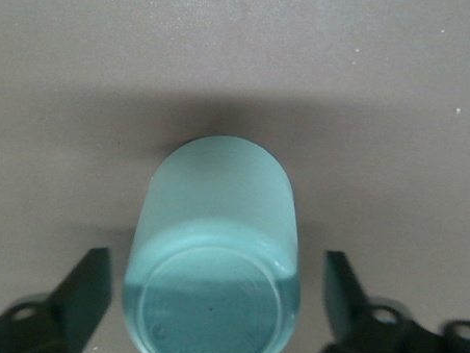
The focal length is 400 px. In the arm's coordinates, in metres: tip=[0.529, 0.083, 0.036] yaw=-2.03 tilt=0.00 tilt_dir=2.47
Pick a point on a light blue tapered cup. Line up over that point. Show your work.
Light blue tapered cup: at (211, 287)
Where the gripper would land: (221, 263)
Error right in the image ~ 0.000 m
Error up in the image ~ 0.014 m, after correcting for the viewing angle (in raw pixels, the point is below the landing spot)
Image right, in the arm's axes = (cos(yaw), sin(yaw)) = (cos(-2.03), sin(-2.03)) = (-0.443, -0.896)
Image up, in the arm's axes = (-sin(yaw), cos(yaw)) = (0.896, -0.443)
Move = error right * image right + error up * image up = 0.000 * (-0.443, -0.896) + 0.014 * (0.896, -0.443) = (0.013, -0.006) m
New position = tip + move = (0.529, 0.083) + (0.013, -0.006) = (0.542, 0.077) m
Distance to move = sqrt(0.013**2 + (-0.006)**2) = 0.014 m
Already lined up (within 0.02 m)? 0.014 < 0.02, so yes
